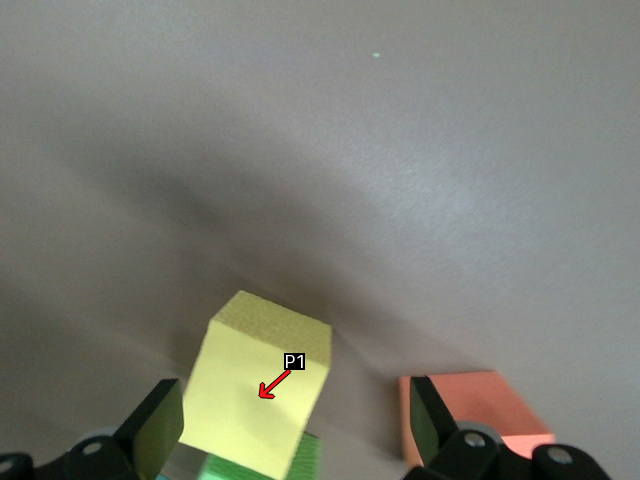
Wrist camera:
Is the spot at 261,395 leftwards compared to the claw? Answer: yes
